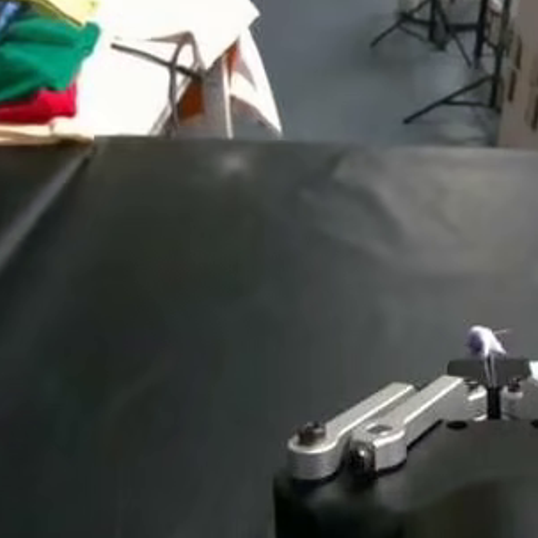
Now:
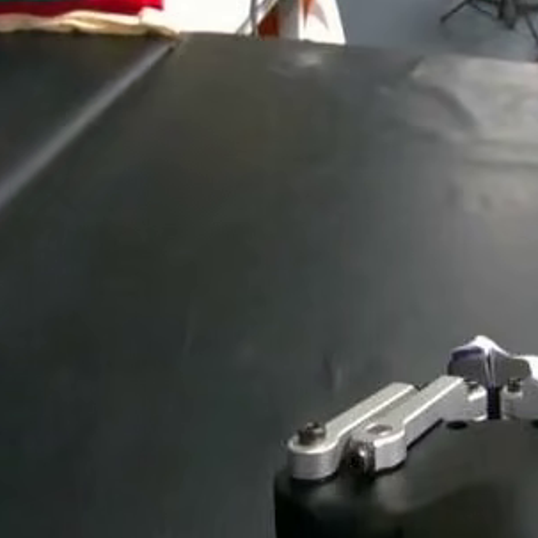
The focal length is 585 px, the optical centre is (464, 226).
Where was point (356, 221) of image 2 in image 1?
[284, 362]
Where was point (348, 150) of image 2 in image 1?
[275, 274]
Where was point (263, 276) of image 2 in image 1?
[194, 442]
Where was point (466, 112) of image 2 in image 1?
[390, 217]
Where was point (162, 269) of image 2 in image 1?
[88, 446]
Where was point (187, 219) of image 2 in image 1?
[112, 379]
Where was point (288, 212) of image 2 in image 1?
[216, 359]
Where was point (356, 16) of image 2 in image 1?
[283, 44]
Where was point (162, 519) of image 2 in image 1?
out of view
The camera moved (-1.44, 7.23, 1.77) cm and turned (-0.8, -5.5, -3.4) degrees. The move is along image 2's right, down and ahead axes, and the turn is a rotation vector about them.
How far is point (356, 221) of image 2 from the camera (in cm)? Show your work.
Match in image 1: (284, 362)
Lens distortion: small
Without the rotation = (284, 362) rotated by (0.8, 5.5, 3.4) degrees = (337, 341)
Shift in y = 341 - 221 = 120 px
Pixels from centre = 341 - 226 = 115 px
Depth = (focal length * move down - pixels from centre * move ahead) / shift = (585 * 7.23 - 115 * 1.77) / 120 = (4229.55 - 203.55) / 120 = 4026 / 120 = 33.5 cm
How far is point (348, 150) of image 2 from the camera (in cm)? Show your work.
Match in image 1: (275, 274)
Lens distortion: small
Without the rotation = (275, 274) rotated by (0.8, 5.5, 3.4) degrees = (333, 255)
Shift in y = 255 - 150 = 105 px
Pixels from centre = 255 - 226 = 29 px
Depth = (focal length * move down - pixels from centre * move ahead) / shift = (585 * 7.23 - 29 * 1.77) / 105 = (4229.55 - 51.33) / 105 = 4178.22 / 105 = 39.8 cm
